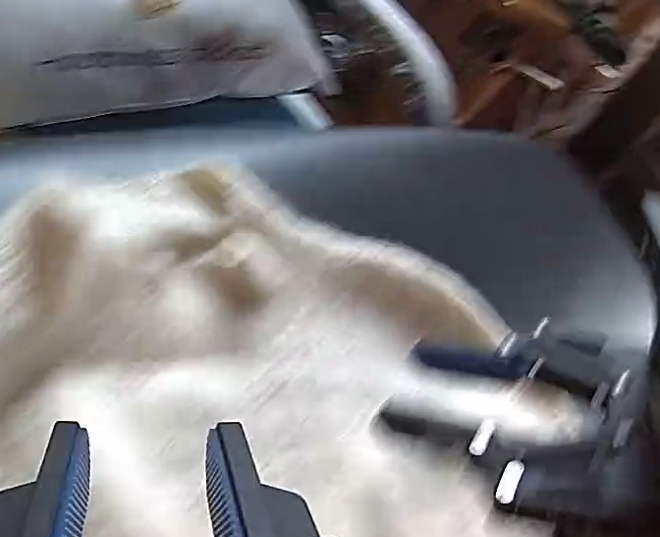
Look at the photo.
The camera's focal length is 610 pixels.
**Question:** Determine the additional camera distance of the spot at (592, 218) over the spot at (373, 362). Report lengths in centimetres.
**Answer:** 31.9 cm

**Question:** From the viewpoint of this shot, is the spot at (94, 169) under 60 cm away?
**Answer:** yes

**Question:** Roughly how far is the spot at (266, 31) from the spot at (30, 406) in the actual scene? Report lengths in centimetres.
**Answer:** 57.5 cm

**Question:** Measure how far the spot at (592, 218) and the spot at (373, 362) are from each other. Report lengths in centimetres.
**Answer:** 42.1 cm

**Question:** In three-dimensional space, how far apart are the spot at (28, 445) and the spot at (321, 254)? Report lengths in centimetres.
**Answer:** 16.5 cm

